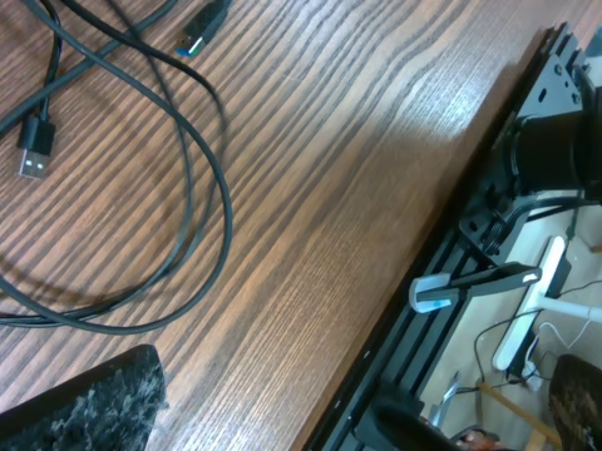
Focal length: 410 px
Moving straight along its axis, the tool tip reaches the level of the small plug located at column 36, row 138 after 13 centimeters.
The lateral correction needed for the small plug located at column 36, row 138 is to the left.
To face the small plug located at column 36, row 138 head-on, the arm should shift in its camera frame up.
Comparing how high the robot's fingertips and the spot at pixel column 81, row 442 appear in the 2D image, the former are higher.
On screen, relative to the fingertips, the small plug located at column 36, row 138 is higher.
